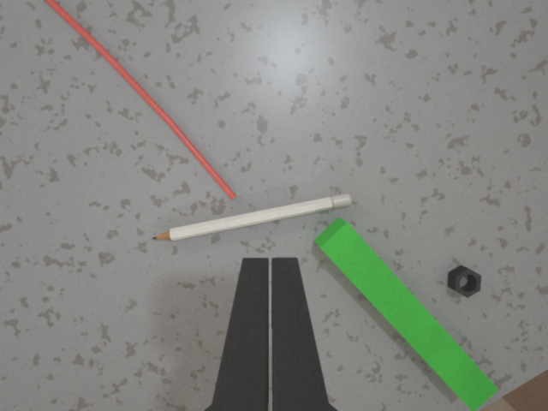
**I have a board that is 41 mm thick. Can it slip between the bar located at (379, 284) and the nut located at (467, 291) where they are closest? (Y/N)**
N

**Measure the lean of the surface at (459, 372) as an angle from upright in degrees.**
90°

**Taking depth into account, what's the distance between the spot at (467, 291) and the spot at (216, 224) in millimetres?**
157 mm

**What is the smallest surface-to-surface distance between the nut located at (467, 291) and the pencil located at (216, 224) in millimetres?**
78 mm

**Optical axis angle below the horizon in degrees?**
83°

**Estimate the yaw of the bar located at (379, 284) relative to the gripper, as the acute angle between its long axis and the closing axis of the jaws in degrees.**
47°

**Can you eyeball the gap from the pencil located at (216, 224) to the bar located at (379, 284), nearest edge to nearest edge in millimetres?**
6 mm

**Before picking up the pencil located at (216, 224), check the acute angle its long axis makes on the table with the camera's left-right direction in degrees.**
11°

